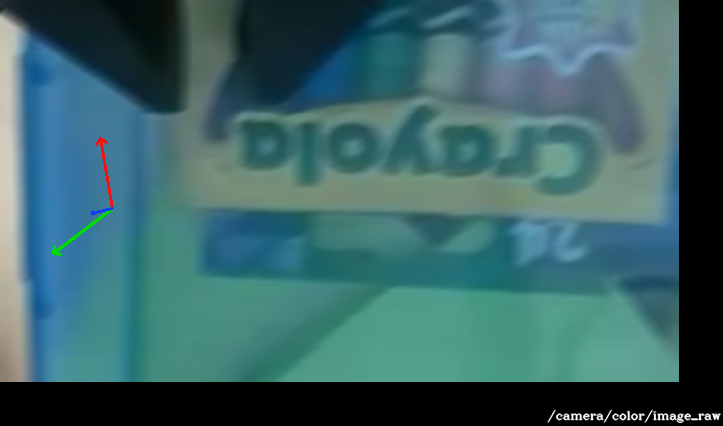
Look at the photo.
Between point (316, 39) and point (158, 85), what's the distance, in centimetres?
About 2.3 centimeters
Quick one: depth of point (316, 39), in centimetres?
About 8.3 centimeters
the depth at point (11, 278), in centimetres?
About 17.1 centimeters
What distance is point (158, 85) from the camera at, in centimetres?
About 9.6 centimeters
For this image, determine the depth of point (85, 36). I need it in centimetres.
About 8.1 centimeters
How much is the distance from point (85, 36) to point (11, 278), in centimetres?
About 10.6 centimeters
